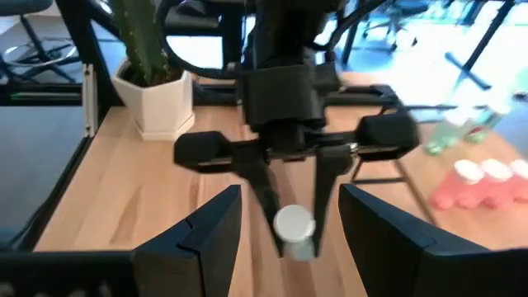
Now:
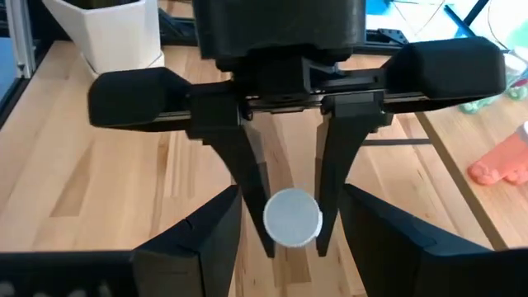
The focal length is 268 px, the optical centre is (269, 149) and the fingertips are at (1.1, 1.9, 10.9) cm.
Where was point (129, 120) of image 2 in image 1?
[195, 162]
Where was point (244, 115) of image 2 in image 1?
[265, 160]
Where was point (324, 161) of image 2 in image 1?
[316, 189]
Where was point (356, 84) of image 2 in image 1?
[334, 140]
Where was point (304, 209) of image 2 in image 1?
[303, 217]
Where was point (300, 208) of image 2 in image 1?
[300, 216]
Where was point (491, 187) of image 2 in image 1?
[448, 211]
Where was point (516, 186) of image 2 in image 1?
[468, 210]
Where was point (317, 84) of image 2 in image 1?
[309, 140]
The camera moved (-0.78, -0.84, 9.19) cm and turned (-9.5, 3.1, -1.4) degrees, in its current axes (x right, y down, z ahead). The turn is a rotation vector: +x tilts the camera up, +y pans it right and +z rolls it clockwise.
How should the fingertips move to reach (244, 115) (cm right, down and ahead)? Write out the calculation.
In image 1: (265, 160)
Lens distortion: small
Without the rotation = (265, 160) rotated by (9.5, -3.1, 1.4) degrees = (251, 115)
Disparity in x = 251 − 244 = 7 px, too small to triangulate
Depth by eye ≈ 13.3 cm
Right of the camera = (x − centre x) × depth / focal length = (244 − 269) × 13.3 / 268 = -1.2 cm
Down from the camera = (y − centre y) × depth / focal length = (115 − 149) × 13.3 / 268 = -1.7 cm
From the fingertips = (right, down, depth) − fingertips = (-1.2, -1.7, 13.3) − (1.1, 1.9, 10.9) = (-2.3, -3.6, 2.4) cm
Would the fingertips close on that exact spot? no
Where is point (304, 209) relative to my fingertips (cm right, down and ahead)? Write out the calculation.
In image 1: (303, 217)
Lens distortion: small
Without the rotation = (303, 217) rotated by (9.5, -3.1, 1.4) degrees = (287, 172)
Disparity in y = 172 − 209 = -37 px
Pixels from centre = 172 − 149 = 23 px
Depth = (focal length × move down − pixels from centre × move ahead) / disparity = (268 × (-0.84) − 23 × 9.19) / (-37) = (-225.12 − 211.37) / (-37) = -436.49 / (-37) = 11.8 cm
Right of the camera = (x − centre x) × depth / focal length = (304 − 269) × 11.8 / 268 = 1.5 cm
Down from the camera = (y − centre y) × depth / focal length = (209 − 149) × 11.8 / 268 = 2.6 cm
From the fingertips = (right, down, depth) − fingertips = (1.5, 2.6, 11.8) − (1.1, 1.9, 10.9) = (0.4, 0.7, 0.9) cm
Would the fingertips close on that exact spot? maybe
